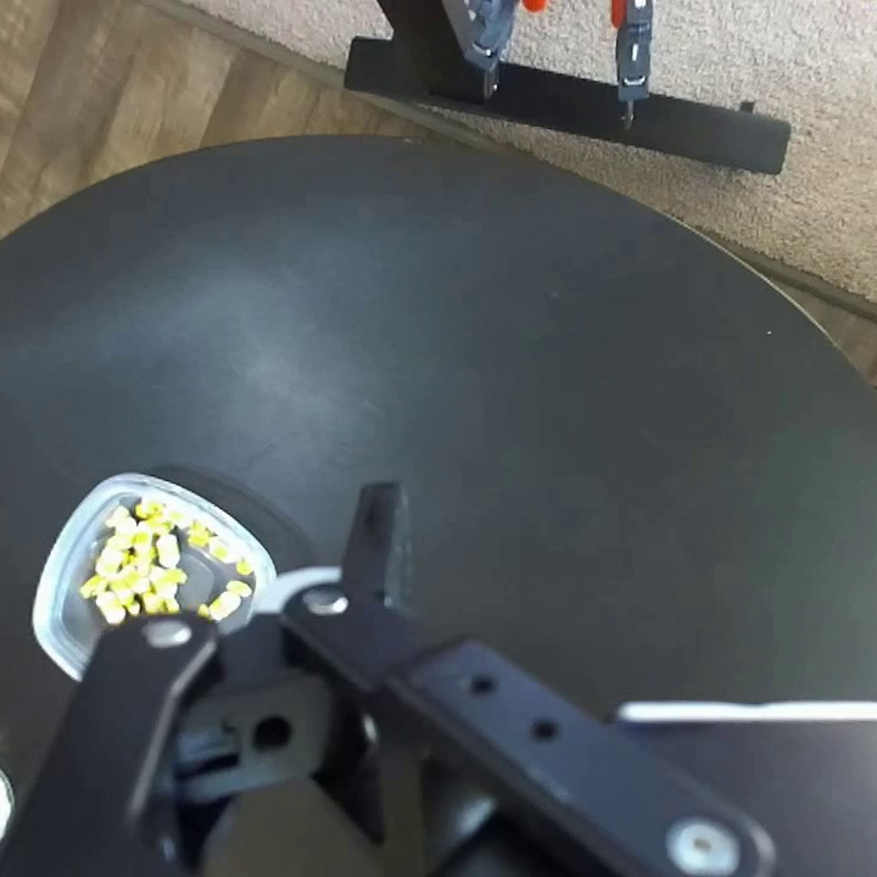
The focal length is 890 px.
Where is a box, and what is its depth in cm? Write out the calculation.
Pixel: (55, 604)
Edges: (36, 597), (245, 529)
Size in the image = √((245 - 36)² + (597 - 529)²) = 220 px
Physical size ≈ 18.5 cm
Depth = focal length · physical size / size in the image = 890 · 18.5 / 220 = 74.8 cm
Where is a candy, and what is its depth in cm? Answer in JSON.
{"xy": [141, 559], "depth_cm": 74.6}
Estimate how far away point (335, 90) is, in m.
1.497
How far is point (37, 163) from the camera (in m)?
1.573
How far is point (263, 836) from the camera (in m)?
0.759
